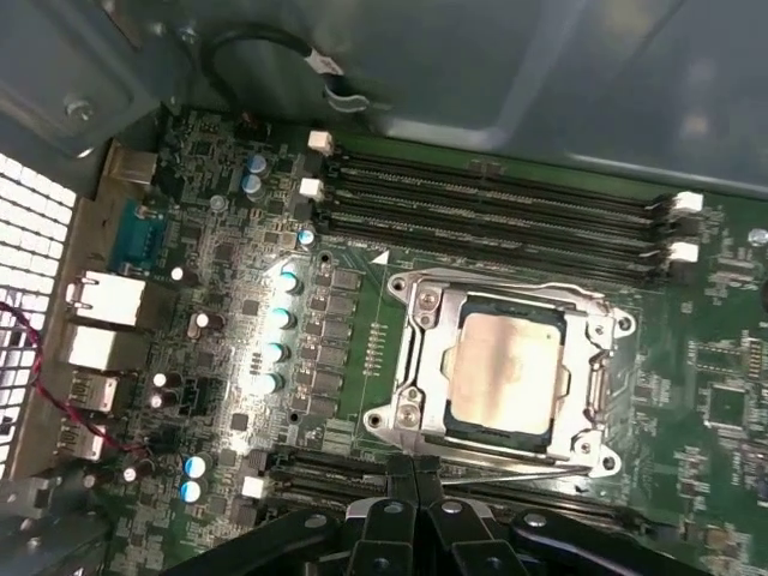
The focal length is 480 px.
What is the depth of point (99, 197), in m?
0.175
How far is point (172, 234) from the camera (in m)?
0.201
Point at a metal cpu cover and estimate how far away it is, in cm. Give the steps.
Position in the image: (502, 360)
Endpoints: (398, 360), (605, 385)
Apparent size = sqrt((605 - 398)**2 + (385 - 360)**2) = 209 px
Physical size ~ 8.2 cm
Distance from the camera = focal length * physical size / apparent size = 480 * 8.2 / 209 = 18.8 cm
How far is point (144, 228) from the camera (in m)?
0.193
